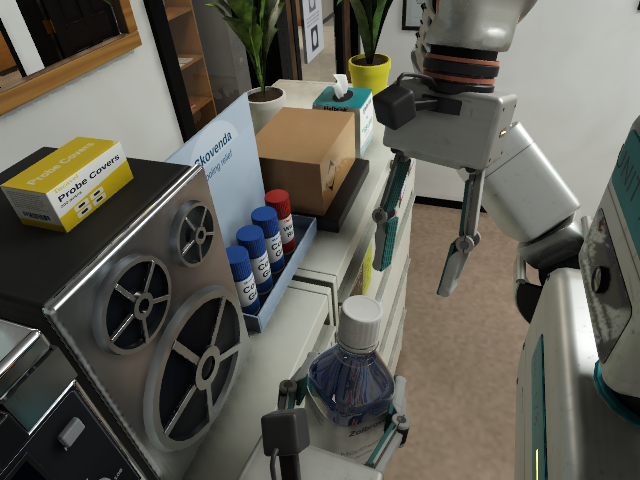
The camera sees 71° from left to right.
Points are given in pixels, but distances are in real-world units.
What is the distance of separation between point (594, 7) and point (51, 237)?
2.53 metres

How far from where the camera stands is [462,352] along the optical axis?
2135 millimetres

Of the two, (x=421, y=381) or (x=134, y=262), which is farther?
(x=421, y=381)

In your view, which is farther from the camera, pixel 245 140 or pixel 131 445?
pixel 245 140

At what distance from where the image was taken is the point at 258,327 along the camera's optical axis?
0.66m

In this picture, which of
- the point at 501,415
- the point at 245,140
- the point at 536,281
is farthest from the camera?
the point at 536,281

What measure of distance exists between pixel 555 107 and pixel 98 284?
8.641 ft

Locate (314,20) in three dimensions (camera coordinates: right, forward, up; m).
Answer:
(-0.023, 1.873, 0.914)

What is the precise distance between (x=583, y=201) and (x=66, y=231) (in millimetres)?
2937

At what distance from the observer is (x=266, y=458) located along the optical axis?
12.83 inches

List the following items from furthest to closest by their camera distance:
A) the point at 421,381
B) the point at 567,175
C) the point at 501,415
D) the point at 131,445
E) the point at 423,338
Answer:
the point at 567,175
the point at 423,338
the point at 421,381
the point at 501,415
the point at 131,445

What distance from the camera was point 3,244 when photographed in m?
0.37

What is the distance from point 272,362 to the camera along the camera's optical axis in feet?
2.06

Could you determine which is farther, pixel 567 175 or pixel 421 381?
pixel 567 175

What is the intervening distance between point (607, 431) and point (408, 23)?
2392 mm

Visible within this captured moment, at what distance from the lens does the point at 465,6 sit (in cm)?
33.9

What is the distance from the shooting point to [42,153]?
0.50m

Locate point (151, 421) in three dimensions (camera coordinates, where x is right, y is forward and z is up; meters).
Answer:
(-0.160, 0.427, -0.172)

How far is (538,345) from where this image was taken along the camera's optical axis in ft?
1.94

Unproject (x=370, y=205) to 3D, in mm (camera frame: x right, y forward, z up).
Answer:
(104, 924, 71)

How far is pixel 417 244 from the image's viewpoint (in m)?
2.76

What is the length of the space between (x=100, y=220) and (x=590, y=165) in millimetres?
2792

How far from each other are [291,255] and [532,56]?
6.975ft
